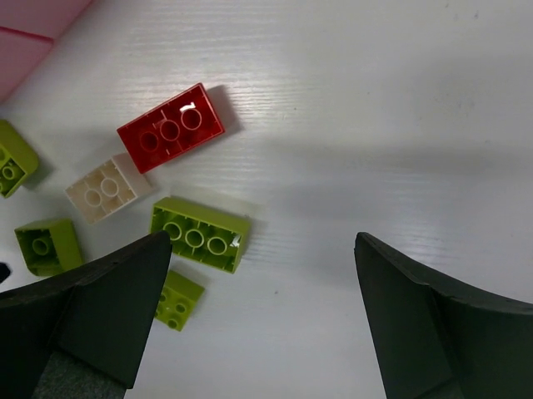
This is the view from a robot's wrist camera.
Query: relative to the red lego located at x=186, y=120, is the lime green lego located at x=208, y=236 down or up in the photo
Result: down
Query: To sit in the horizontal centre of the image, should the red lego located at x=186, y=120 move right or left?
Result: right
Query: Hey, can you tell me if the red lego located at x=186, y=120 is narrower than 2 centimeters? (Y/N)
Result: N
Query: Does the width of the lime green lego located at x=208, y=236 fall short of 8.9 centimeters? (Y/N)
Result: Y
